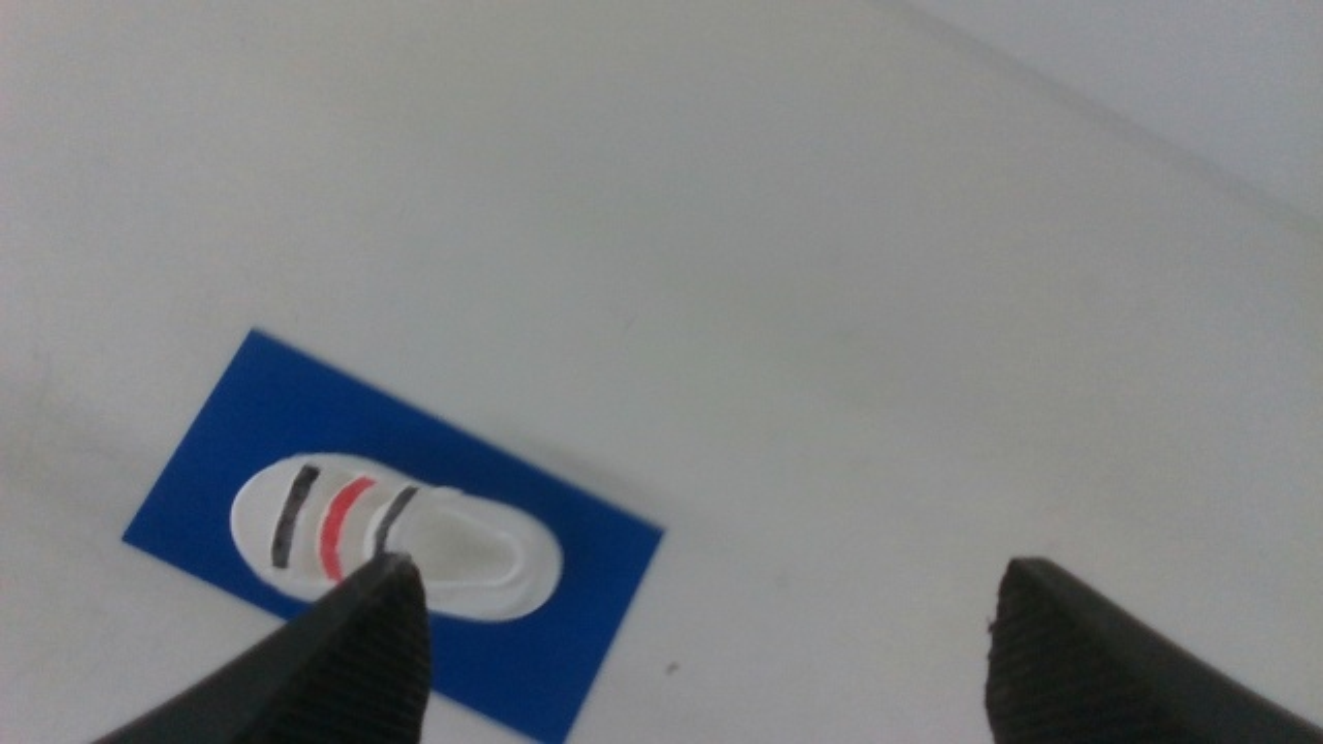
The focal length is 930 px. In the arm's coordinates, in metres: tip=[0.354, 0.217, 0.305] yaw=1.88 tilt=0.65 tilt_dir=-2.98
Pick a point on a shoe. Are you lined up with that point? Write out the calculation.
Shoe: at (383, 534)
Spot straight below the gripper: (602, 643)
Offset right in the picture ≈ -0.090 m
Offset up in the picture ≈ 0.040 m
Picture right, in the arm's axes = (cos(yaw), sin(yaw)) = (cos(1.88), sin(1.88)) = (-0.304, 0.953)
Picture up, in the arm's axes = (-sin(yaw), cos(yaw)) = (-0.953, -0.304)
Move = offset right * picture right + offset up * picture up = -0.090 * (-0.304, 0.953) + 0.040 * (-0.953, -0.304) = (-0.011, -0.098) m
Goal = tip + move = (0.354, 0.217) + (-0.011, -0.098) = (0.343, 0.119) m
Distance to move = sqrt((-0.011)^2 + (-0.098)^2) = 0.099 m
Lined up (within 0.02 m)? 0.099 >= 0.02, so no
